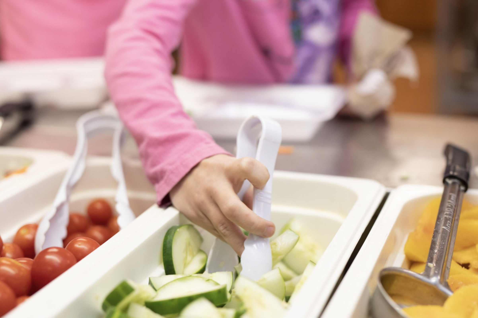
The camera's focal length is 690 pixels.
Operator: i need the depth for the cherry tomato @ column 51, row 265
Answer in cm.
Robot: Around 57.2cm.
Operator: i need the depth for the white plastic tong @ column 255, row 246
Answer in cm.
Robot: Around 60.3cm.
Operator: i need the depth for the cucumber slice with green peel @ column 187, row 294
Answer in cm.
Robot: Around 54.0cm.
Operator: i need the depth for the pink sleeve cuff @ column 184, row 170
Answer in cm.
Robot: Around 67.1cm.
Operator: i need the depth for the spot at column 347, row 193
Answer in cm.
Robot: Around 71.8cm.
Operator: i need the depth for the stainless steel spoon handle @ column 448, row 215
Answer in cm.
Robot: Around 62.8cm.
